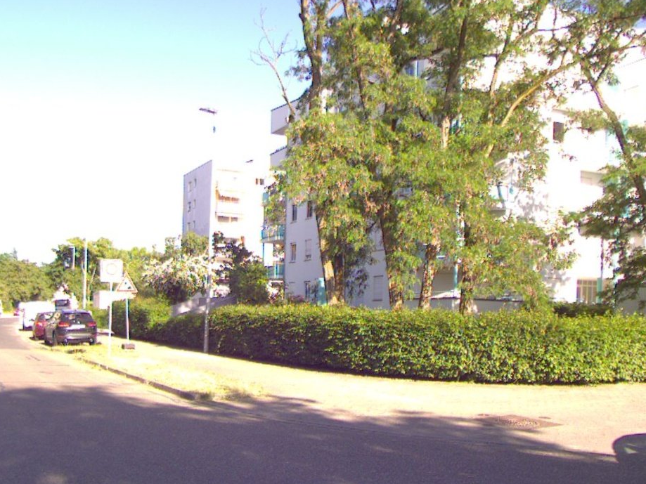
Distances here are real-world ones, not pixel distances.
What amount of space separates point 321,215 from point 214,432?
15.1m

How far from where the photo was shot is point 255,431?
8957mm

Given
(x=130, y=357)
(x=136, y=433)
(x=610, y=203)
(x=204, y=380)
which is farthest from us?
(x=610, y=203)

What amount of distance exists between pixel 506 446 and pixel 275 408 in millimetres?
4135

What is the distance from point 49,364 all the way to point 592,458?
1425 centimetres

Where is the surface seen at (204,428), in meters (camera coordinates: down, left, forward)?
(2.39, 1.59, 8.97)

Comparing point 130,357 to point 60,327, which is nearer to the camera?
point 130,357

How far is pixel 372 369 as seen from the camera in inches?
681

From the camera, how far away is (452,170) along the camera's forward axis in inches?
779

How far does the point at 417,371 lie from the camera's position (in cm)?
1665

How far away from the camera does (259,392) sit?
13.3 meters

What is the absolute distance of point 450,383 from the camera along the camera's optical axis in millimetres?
15089

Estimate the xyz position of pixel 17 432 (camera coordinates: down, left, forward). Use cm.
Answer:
(222, 372, 795)

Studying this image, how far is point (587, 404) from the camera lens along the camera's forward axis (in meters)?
12.7

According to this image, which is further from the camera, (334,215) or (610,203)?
(610,203)

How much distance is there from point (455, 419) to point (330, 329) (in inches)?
282

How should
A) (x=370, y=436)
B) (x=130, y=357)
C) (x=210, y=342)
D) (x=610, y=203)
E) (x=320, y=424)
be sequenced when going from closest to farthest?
(x=370, y=436), (x=320, y=424), (x=130, y=357), (x=210, y=342), (x=610, y=203)

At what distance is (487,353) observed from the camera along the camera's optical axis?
15.7 m

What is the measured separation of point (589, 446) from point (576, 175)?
33.8m

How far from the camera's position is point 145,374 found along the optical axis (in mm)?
15633

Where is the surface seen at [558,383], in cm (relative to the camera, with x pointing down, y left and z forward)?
(300, -510, 1552)

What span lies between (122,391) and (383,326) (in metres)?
6.45

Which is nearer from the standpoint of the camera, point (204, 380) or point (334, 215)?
point (204, 380)
